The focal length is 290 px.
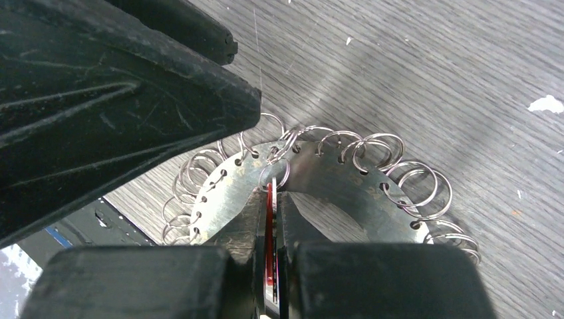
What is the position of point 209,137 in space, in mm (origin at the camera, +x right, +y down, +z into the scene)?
(-21, -8, 88)

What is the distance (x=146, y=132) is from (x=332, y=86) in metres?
0.091

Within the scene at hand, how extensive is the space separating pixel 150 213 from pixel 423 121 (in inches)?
6.89

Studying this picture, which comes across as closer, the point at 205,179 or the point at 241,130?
the point at 241,130

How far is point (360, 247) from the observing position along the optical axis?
0.034 m

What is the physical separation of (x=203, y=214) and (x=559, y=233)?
17.2 centimetres

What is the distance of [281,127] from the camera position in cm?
15.1

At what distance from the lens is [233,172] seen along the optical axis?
0.163 meters

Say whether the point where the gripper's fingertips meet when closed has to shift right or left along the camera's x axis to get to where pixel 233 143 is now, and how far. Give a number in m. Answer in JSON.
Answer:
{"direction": "left", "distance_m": 0.023}

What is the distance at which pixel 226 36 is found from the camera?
3.93 inches

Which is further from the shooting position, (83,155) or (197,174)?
(197,174)

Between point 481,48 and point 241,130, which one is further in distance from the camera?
point 481,48

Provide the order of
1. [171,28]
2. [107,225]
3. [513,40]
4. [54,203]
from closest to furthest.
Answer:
[54,203], [171,28], [513,40], [107,225]

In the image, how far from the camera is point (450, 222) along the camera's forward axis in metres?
0.133

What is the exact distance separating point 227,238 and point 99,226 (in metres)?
0.180

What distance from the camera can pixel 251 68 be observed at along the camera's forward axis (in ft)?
0.491

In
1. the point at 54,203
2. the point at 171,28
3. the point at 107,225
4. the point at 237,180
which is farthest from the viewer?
the point at 107,225

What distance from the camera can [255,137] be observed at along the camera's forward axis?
0.516 feet

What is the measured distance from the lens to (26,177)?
0.230 ft

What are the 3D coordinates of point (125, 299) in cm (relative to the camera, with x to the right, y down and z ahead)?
(-1.6, 1.5, 3.1)

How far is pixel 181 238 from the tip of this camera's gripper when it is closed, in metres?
0.077

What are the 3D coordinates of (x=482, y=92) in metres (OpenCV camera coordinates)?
(0.085, -0.029, 0.118)

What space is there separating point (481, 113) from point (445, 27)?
39 mm

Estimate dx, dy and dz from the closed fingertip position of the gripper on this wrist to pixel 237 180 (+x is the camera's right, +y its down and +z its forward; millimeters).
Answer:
(-20, -8, 13)

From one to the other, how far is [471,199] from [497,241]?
0.073 feet

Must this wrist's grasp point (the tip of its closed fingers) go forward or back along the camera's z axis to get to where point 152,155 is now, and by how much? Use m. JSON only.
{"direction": "back", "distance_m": 0.068}

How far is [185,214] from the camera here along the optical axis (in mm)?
185
